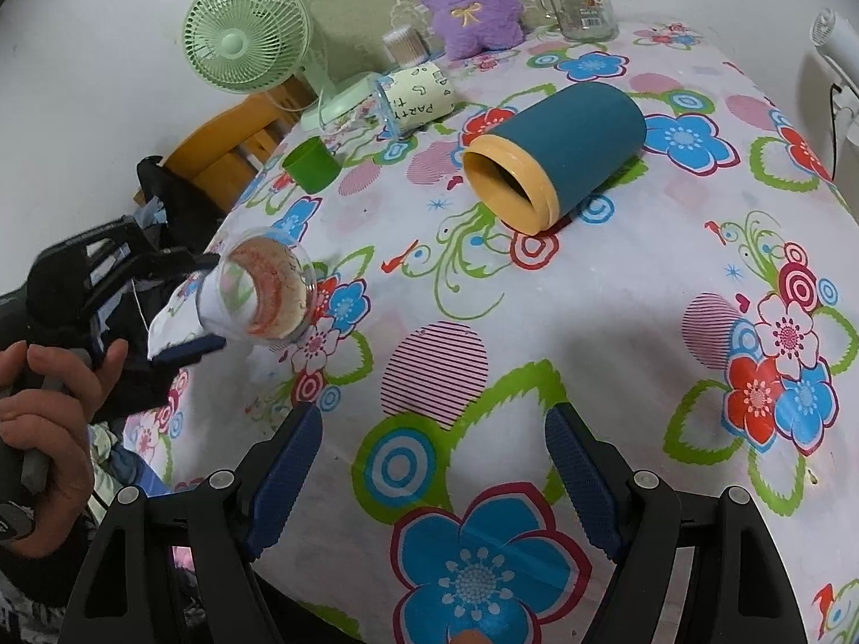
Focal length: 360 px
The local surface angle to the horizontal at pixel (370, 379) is 0 degrees.
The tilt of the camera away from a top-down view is 40 degrees.
